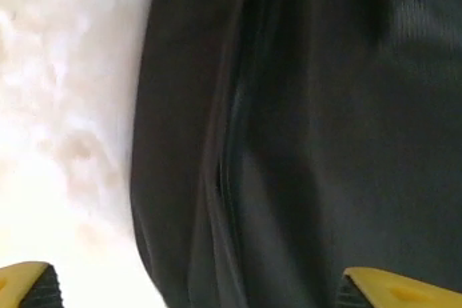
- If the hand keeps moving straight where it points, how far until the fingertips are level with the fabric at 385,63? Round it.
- 9 cm
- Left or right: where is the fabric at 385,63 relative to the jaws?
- Right
